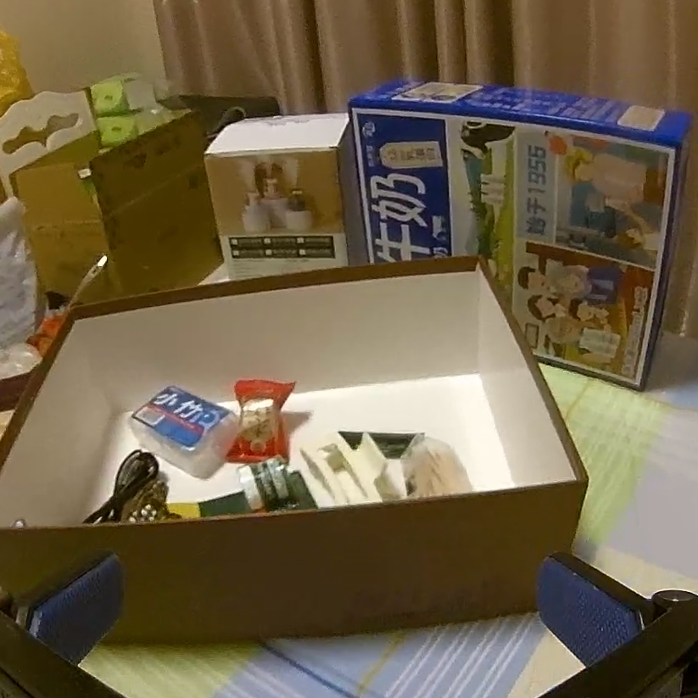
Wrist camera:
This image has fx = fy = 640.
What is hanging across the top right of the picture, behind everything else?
A brownish curtain
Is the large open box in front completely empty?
No, there are several small items inside it.
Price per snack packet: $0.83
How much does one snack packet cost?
One snack packet costs $0.83.
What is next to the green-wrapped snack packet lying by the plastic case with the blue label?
That packet is red, not green; a black cord and other small items are nearby.
How much is the width of the blue-labelled plastic case at pixel <182, 427>? Answer in inches. Reply in plain English.
The true width of the blue-labelled plastic case at pixel <182, 427> is 2.4 inches.
